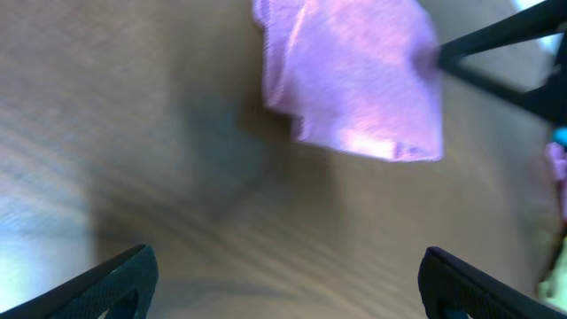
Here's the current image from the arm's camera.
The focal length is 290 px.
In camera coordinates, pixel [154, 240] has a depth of 14.8 centimetres.
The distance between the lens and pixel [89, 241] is 13.4 centimetres.
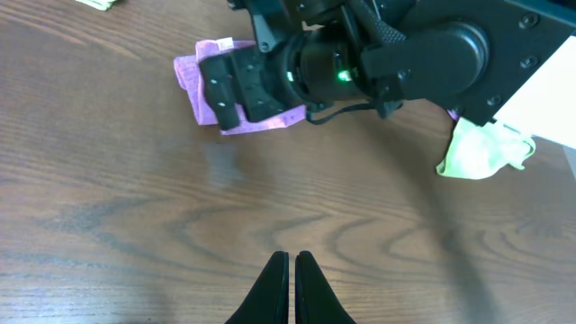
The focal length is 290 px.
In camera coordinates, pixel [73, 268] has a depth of 28.4 centimetres.
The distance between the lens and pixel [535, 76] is 13.7 centimetres.
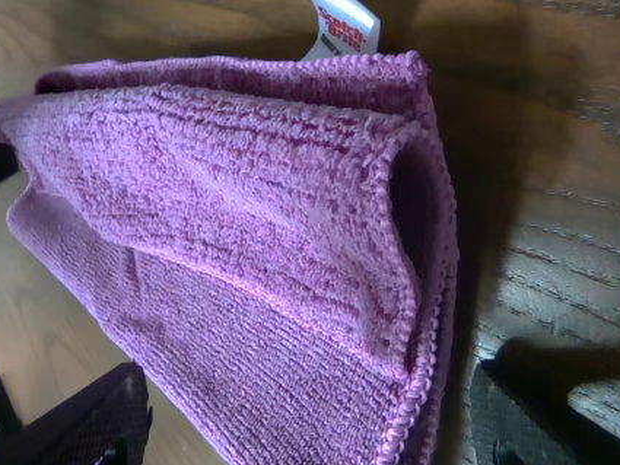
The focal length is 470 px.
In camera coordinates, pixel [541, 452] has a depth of 7.0 centimetres.
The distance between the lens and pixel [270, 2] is 12.9 centimetres.
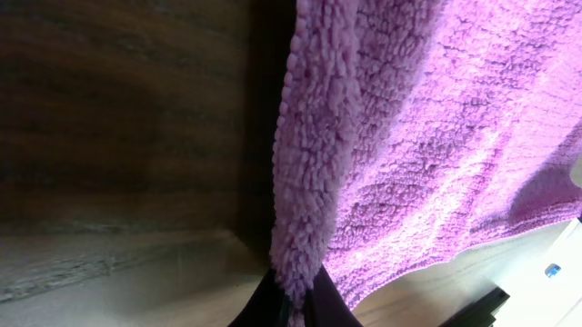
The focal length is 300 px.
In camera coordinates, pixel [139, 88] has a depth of 4.7 centimetres.
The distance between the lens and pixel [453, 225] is 14.5 centimetres.
